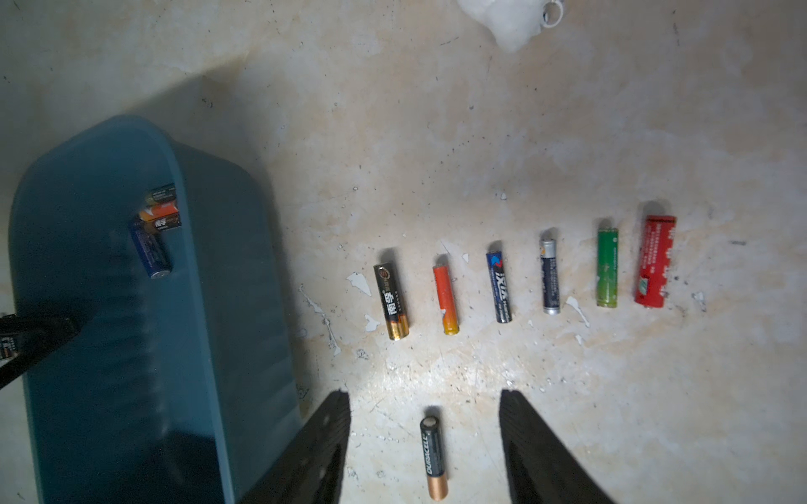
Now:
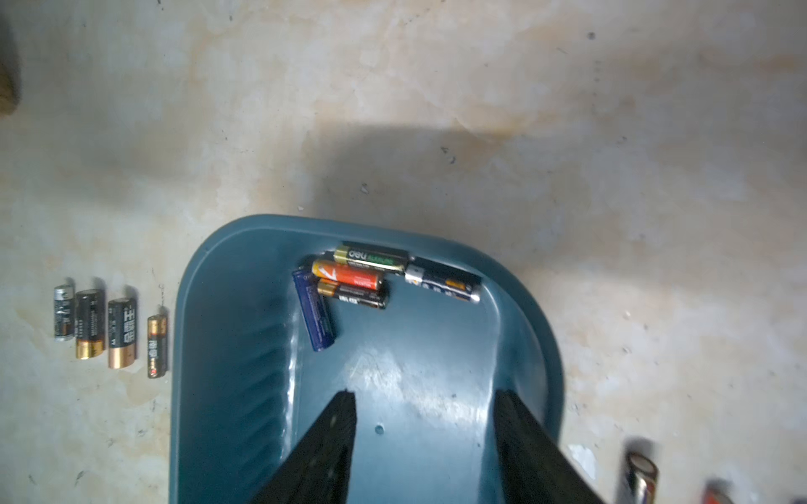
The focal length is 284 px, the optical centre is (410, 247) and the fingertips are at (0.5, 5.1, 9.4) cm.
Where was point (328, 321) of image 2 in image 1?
[159, 251]
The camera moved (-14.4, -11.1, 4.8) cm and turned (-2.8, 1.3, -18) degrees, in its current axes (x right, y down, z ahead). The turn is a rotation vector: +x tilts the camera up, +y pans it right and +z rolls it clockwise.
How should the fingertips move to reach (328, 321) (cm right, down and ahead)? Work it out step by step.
Same point in image 1: (159, 251)
Lens distortion: small
With the camera's turn undone = (159, 251) rotated by (2.8, -1.3, 18) degrees = (159, 156)
Parallax in x = 159 − 328 = -169 px
Pixels from centre = 159 − 410 = -251 px
Depth = (focal length × move right − pixels from centre × move ahead) / parallax = (284 × (-14.4) − (-251) × 4.8) / (-169) = (-4089.6 − (-1204.8)) / (-169) = -2884.8 / (-169) = 17.1 cm
Right of the camera ≈ -5.0 cm
Down from the camera ≈ 4.1 cm
Offset = (right, down, depth) − fingertips = (-5.0, 4.1, 17.1) − (0.5, 5.1, 9.4) = (-5.5, -1.0, 7.7) cm
Between the fingers? no
